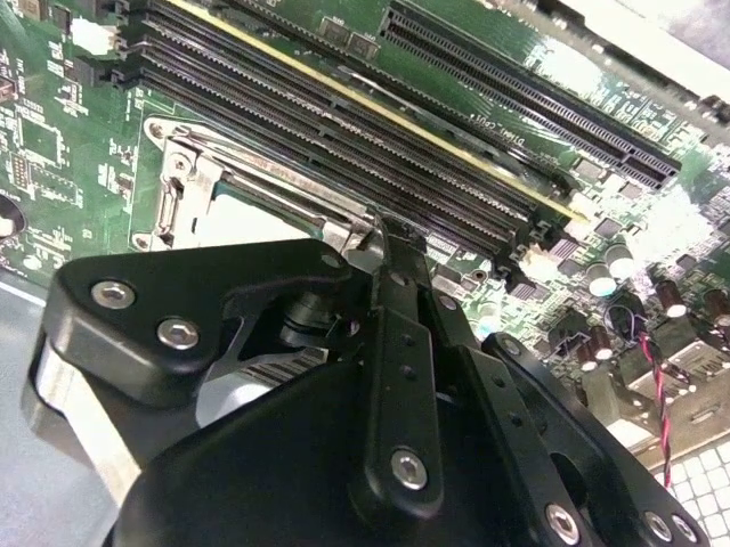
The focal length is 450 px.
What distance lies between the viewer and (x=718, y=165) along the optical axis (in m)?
0.128

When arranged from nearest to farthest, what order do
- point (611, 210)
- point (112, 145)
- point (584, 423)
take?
1. point (584, 423)
2. point (611, 210)
3. point (112, 145)

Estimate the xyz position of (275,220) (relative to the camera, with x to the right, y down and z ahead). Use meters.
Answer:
(-0.031, -0.018, 0.163)

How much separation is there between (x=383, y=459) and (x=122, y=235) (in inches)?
6.81

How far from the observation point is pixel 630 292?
0.520 ft

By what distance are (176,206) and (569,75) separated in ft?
0.455

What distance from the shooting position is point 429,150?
14.0 centimetres

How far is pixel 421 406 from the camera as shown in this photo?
0.247ft

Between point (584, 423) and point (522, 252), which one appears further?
point (522, 252)

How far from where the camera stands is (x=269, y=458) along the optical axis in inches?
2.45

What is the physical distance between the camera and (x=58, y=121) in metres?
0.164

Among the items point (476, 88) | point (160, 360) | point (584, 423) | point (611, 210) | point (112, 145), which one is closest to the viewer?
point (160, 360)

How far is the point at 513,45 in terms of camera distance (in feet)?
0.392

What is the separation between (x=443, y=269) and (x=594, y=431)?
0.268 feet

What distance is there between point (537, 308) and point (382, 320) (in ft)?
0.329

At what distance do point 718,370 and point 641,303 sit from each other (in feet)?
0.110

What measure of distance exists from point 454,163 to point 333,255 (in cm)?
5.2

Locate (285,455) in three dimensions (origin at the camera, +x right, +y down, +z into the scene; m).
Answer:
(-0.011, 0.026, 0.064)

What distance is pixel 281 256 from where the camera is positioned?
0.102 m

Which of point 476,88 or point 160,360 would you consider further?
point 476,88

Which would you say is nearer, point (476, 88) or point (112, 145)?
point (476, 88)

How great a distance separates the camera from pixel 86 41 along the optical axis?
12.4 cm

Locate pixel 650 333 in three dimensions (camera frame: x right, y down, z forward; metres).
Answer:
(0.107, 0.023, 0.167)
